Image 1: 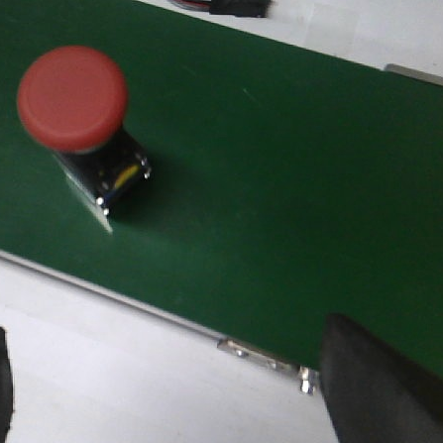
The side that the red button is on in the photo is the left.
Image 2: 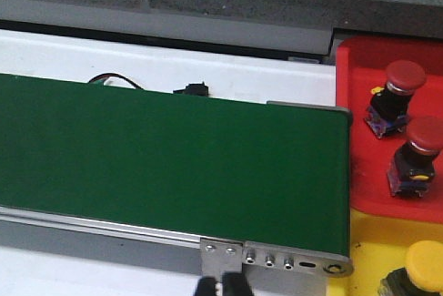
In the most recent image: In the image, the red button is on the right.
